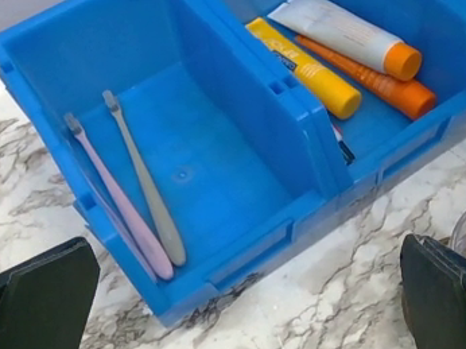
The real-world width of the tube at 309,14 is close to 1.4 inches.
